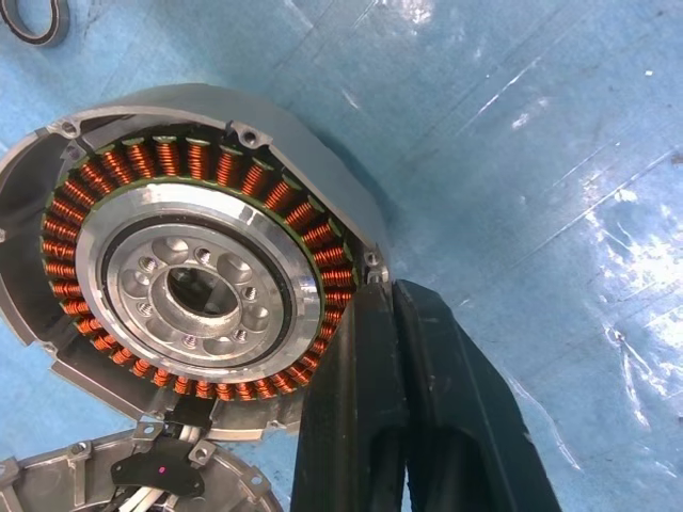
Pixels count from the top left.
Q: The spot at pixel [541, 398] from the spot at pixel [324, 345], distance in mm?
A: 82 mm
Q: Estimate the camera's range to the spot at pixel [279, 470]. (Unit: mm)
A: 181 mm
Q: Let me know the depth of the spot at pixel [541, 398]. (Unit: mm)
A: 141 mm
